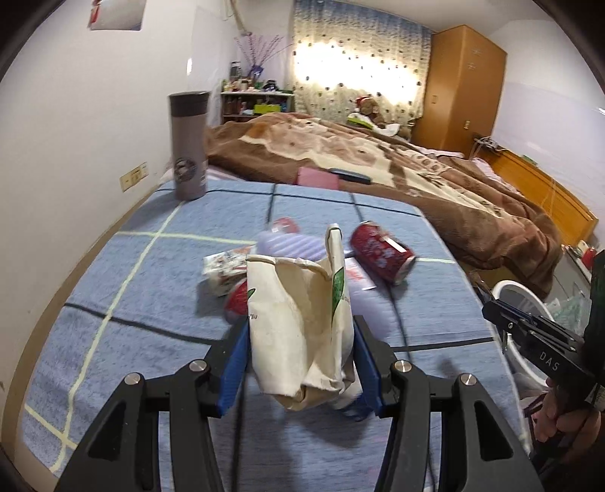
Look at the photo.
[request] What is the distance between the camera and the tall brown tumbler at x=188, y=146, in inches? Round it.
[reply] ~13in
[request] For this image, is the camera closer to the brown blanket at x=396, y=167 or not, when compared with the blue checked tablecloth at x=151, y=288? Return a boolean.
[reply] False
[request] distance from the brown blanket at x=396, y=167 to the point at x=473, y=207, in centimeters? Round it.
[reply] ~38cm
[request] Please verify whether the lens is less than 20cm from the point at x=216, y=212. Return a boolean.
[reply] False
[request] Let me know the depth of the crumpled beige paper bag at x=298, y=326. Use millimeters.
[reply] ~107mm
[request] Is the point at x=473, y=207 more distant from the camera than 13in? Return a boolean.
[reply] True
